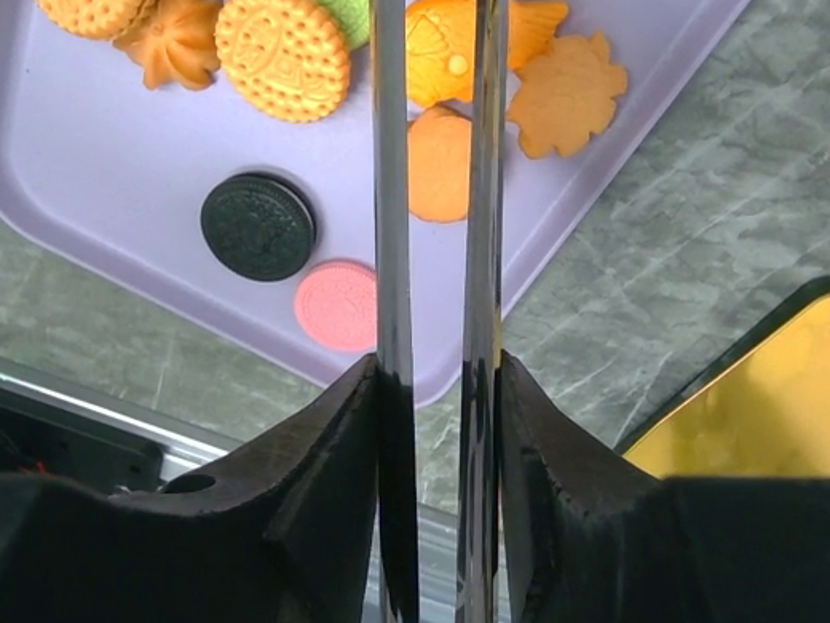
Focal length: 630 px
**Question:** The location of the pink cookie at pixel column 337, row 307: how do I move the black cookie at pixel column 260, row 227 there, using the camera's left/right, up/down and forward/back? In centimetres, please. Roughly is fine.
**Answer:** Right: 3 cm, down: 3 cm and forward: 2 cm.

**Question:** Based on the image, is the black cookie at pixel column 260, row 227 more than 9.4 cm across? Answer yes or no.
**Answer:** No.

